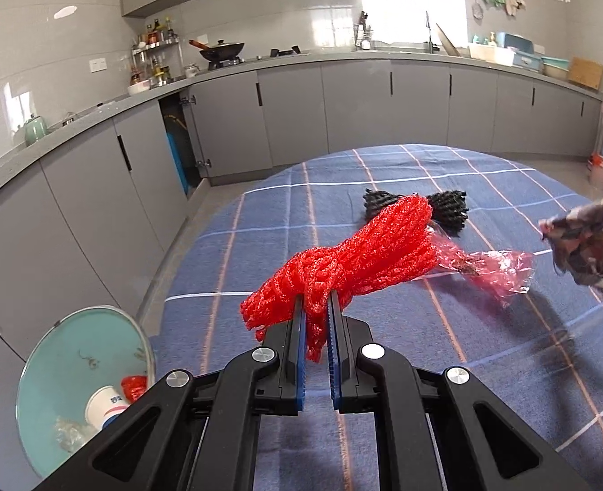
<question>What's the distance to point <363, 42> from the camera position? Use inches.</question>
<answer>Close to 65.3 in.</answer>
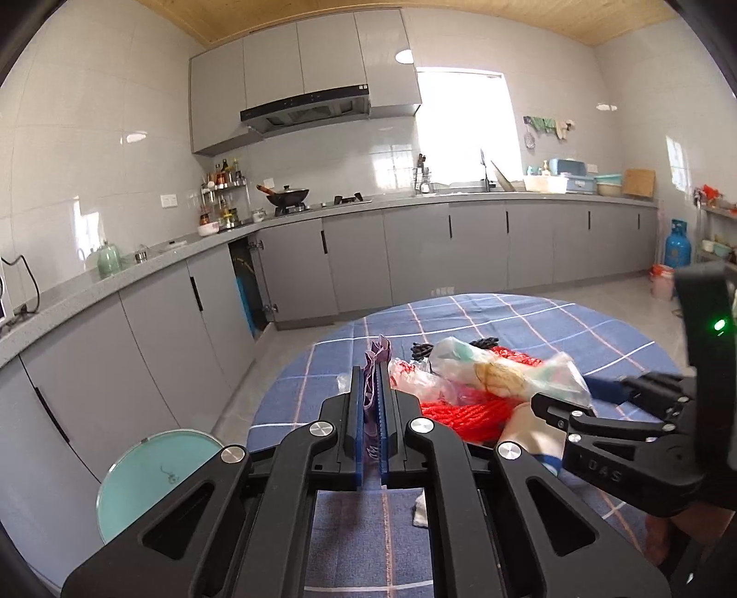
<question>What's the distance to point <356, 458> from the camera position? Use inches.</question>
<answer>Close to 2.8 in.</answer>
